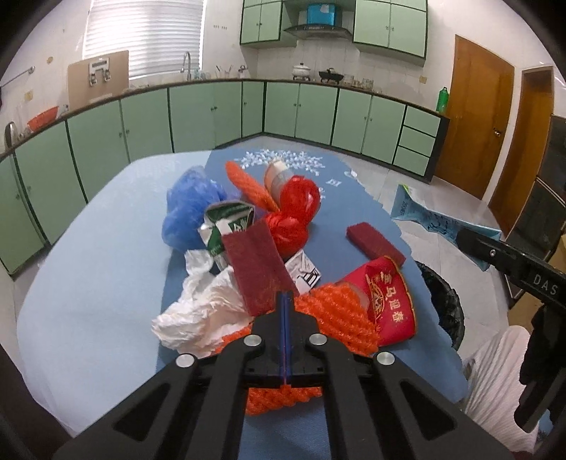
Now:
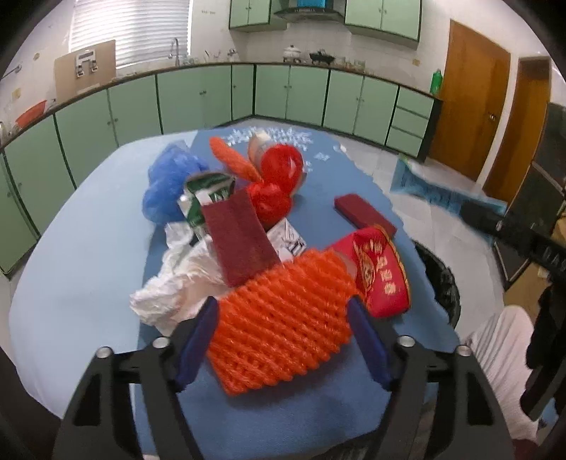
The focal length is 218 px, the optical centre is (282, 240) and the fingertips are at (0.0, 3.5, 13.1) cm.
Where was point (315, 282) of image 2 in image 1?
[332, 315]
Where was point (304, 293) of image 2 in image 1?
[321, 324]
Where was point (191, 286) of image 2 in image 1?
[213, 314]
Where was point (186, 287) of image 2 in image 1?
[209, 316]
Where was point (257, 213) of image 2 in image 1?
[276, 244]
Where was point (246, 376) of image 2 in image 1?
[267, 398]
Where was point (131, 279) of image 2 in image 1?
[149, 301]
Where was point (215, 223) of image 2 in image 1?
[236, 254]
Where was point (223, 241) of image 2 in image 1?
[244, 272]
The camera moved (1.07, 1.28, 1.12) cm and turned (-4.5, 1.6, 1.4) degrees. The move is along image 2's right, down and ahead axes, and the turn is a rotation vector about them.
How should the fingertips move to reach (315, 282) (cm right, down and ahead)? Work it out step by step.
Match in image 1: (332, 315)
Lens distortion: too large to triangulate
Estimated depth ≈ 13.8 cm
Right of the camera = (x − centre x) × depth ÷ focal length = (315 − 282) × 13.8 ÷ 218 = 2.1 cm
Down from the camera = (y − centre y) × depth ÷ focal length = (282 − 240) × 13.8 ÷ 218 = 2.7 cm
Offset = (right, down, depth) − fingertips = (2.1, 2.7, 13.8) − (0.0, 3.5, 13.1) = (2.1, -0.8, 0.7) cm
Is that point where the fingertips would close? maybe
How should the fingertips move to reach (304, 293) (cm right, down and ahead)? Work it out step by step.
Match in image 1: (321, 324)
Lens distortion: too large to triangulate
Estimated depth ≈ 13.4 cm
Right of the camera = (x − centre x) × depth ÷ focal length = (304 − 282) × 13.4 ÷ 218 = 1.4 cm
Down from the camera = (y − centre y) × depth ÷ focal length = (293 − 240) × 13.4 ÷ 218 = 3.3 cm
Offset = (right, down, depth) − fingertips = (1.4, 3.3, 13.4) − (0.0, 3.5, 13.1) = (1.4, -0.2, 0.3) cm
Is that point where the fingertips would close? yes
